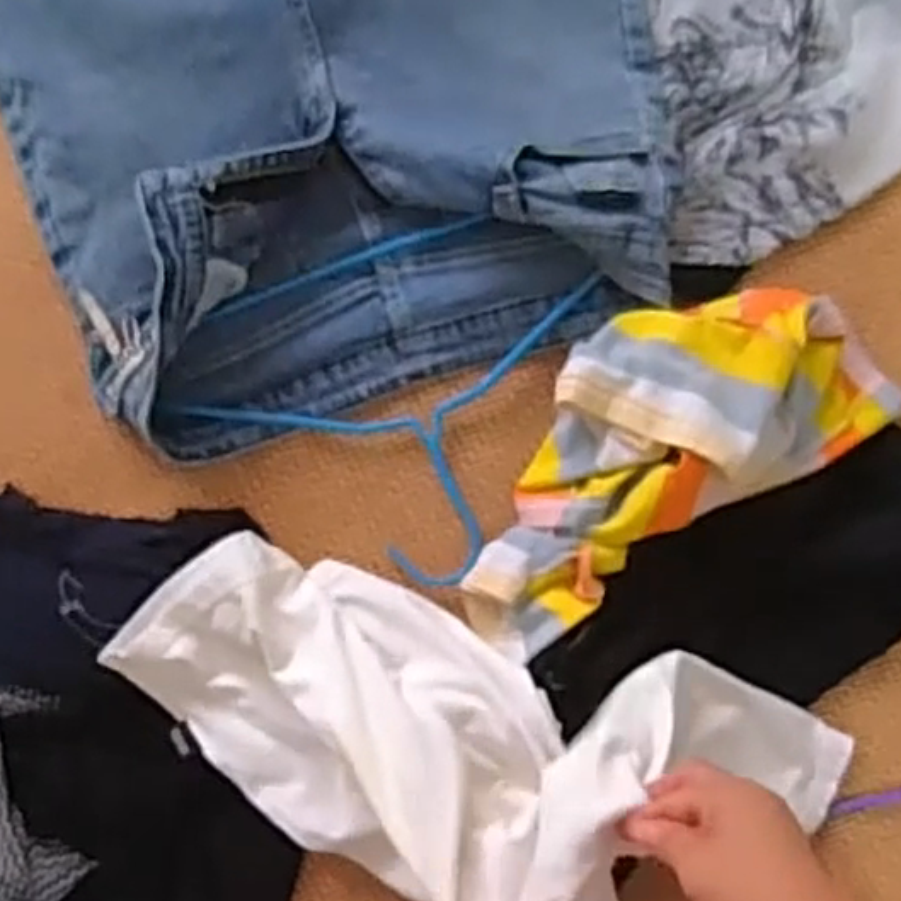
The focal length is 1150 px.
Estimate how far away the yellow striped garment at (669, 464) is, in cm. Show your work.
Edge pixels: (459, 585), (851, 330)
True size ≈ 28.5 cm
Size in pixels = √((851 - 459)² + (585 - 330)²) = 468 px
Distance = focal length · true size / size in pixels = 1150 · 28.5 / 468 = 70.0 cm
